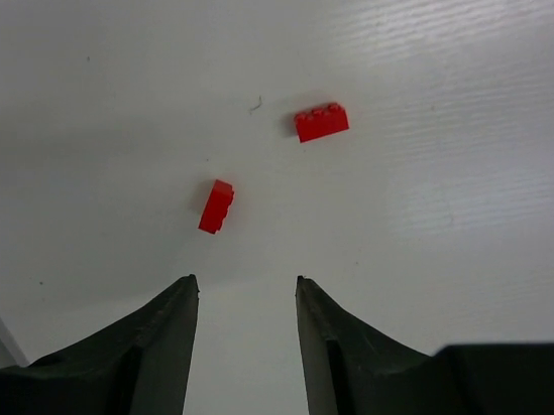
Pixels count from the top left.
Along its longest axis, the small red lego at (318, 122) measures 2.3 cm.
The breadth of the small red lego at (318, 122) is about 1.3 cm.
